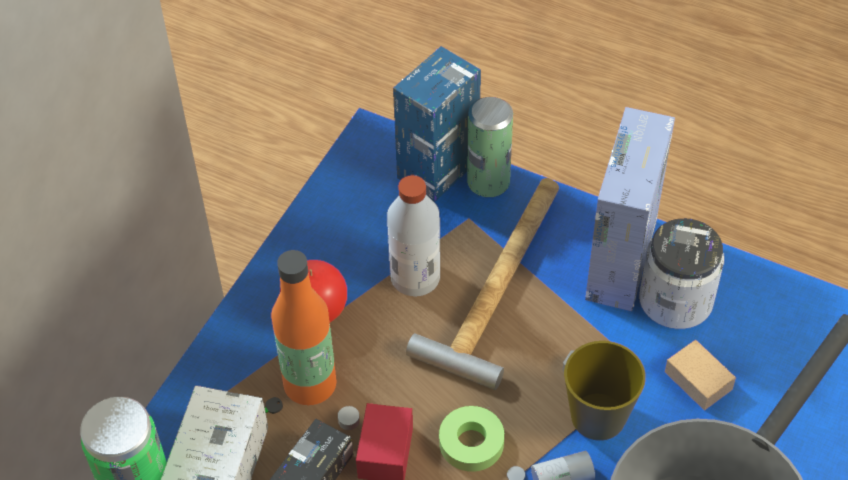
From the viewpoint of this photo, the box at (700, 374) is 164 cm away.
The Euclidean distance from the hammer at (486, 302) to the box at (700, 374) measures 26 cm.
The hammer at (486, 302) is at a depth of 170 cm.
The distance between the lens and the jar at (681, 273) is 163 cm.
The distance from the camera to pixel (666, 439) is 152 cm.
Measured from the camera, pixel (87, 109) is 191 cm away.
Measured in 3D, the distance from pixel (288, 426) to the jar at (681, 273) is 47 cm.
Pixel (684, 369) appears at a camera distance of 165 cm.
